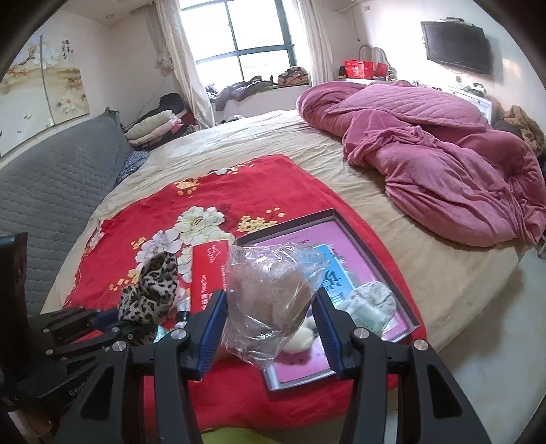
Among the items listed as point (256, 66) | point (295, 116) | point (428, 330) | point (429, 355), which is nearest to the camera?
point (429, 355)

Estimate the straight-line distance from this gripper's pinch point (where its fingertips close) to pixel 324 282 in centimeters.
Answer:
23.8

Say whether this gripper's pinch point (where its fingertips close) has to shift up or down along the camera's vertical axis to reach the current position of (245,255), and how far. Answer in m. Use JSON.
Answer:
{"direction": "up", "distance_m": 0.027}

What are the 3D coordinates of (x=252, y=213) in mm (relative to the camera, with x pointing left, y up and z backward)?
(48, 66, -542)

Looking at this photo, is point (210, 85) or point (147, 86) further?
point (210, 85)

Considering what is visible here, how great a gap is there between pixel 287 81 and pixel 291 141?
87.93 inches

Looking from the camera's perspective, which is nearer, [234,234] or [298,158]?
[234,234]

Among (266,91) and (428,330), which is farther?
(266,91)

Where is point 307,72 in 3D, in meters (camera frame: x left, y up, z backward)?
(-0.527, 2.393, -2.291)

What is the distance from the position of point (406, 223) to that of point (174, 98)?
9.376 feet

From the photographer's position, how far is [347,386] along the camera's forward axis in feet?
0.722

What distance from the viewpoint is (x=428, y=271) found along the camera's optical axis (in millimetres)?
314

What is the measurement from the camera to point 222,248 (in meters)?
0.344

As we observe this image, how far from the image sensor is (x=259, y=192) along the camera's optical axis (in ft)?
2.002

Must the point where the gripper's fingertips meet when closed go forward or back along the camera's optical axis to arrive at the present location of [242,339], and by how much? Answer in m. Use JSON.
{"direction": "back", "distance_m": 0.024}

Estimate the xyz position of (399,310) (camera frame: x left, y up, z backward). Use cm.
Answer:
(-20.1, -11.3, -27.0)

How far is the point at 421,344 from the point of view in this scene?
62 mm

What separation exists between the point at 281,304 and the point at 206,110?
2606mm

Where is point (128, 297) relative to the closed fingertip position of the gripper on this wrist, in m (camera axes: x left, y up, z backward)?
(0.125, -0.015, -0.017)

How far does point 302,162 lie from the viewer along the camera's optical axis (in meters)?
0.739

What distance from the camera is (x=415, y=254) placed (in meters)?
0.346

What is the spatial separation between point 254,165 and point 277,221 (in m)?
0.345

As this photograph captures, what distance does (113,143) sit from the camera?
121.9 centimetres

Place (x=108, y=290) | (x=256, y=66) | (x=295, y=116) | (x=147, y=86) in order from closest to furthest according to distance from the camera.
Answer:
(x=108, y=290)
(x=295, y=116)
(x=147, y=86)
(x=256, y=66)

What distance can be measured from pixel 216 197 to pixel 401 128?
0.631 meters

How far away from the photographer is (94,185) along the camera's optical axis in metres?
0.936

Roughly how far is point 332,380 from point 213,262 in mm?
251
